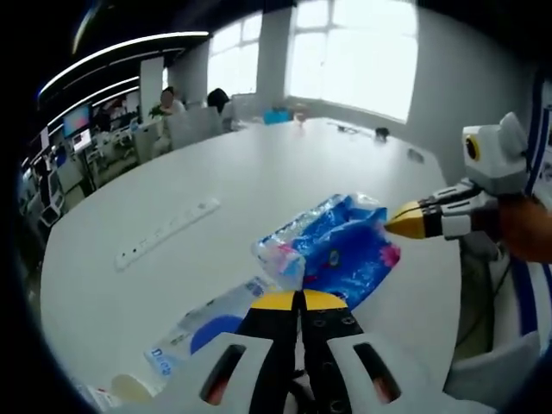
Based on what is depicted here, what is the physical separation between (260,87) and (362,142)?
2312mm

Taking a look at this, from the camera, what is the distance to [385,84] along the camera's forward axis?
150.2 centimetres

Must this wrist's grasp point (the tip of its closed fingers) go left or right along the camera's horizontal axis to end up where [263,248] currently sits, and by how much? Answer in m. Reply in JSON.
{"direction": "left", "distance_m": 0.024}

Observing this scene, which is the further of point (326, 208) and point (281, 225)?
point (281, 225)

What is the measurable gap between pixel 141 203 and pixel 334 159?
706 mm

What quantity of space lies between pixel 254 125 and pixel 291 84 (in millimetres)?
1317

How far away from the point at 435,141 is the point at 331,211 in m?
2.094

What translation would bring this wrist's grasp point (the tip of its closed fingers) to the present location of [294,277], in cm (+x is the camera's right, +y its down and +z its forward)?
(0.3, -0.2, 0.7)

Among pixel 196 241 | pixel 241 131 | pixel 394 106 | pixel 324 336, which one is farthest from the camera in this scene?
pixel 394 106

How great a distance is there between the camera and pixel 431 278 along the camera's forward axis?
0.904ft

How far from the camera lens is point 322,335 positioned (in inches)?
2.48

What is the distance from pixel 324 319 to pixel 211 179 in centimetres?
53.6

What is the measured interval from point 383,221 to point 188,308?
11.53 inches

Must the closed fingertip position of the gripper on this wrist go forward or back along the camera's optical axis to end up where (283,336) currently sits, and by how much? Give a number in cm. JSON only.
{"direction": "back", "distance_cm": 6.2}

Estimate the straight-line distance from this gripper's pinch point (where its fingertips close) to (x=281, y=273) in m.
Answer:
0.018

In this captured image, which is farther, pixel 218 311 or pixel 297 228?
pixel 218 311

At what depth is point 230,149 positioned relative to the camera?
2.424ft

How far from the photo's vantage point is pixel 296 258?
0.136 m

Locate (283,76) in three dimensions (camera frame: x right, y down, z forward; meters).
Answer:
(-0.153, -1.952, 2.090)

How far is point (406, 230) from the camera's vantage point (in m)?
0.164

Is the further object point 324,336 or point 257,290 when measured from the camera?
point 257,290

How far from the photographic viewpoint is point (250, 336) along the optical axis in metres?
0.062

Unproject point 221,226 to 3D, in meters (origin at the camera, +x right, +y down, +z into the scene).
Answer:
(-0.152, 0.029, 0.362)

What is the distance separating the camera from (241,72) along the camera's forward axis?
96.10 inches

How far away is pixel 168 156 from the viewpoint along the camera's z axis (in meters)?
0.688

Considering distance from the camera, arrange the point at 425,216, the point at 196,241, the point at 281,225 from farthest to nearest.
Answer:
1. the point at 281,225
2. the point at 196,241
3. the point at 425,216

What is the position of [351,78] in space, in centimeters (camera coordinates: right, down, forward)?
(69.2, -160.9, 169.3)
